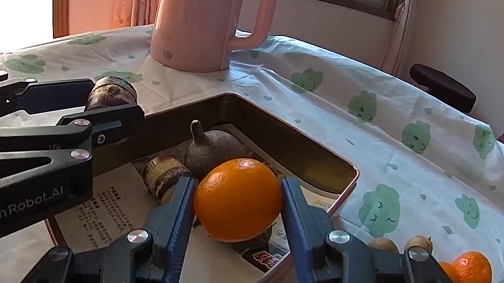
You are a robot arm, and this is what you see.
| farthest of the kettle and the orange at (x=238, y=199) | the kettle |
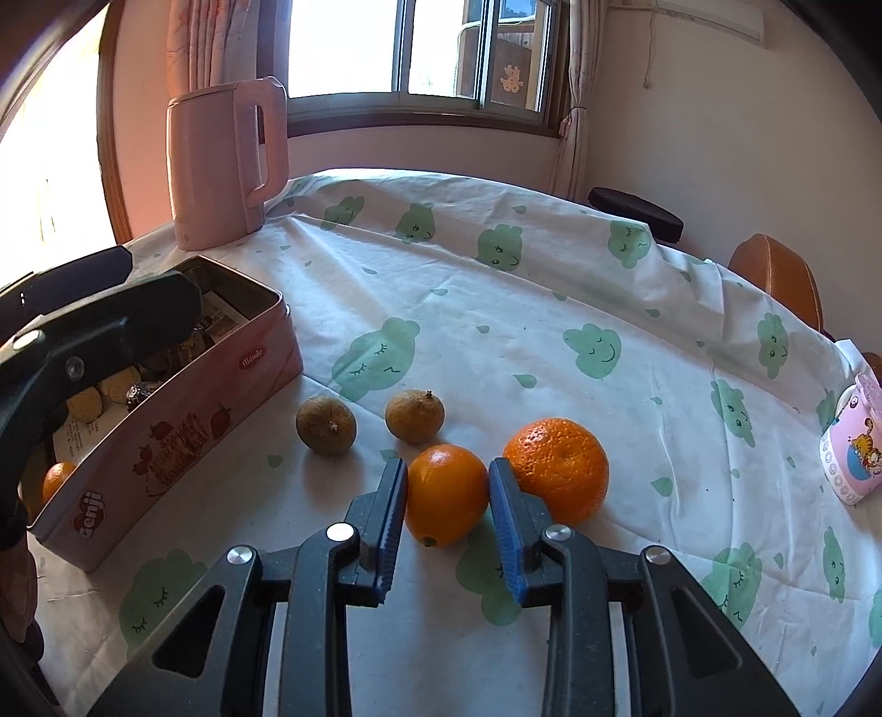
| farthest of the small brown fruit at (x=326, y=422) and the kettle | the kettle |
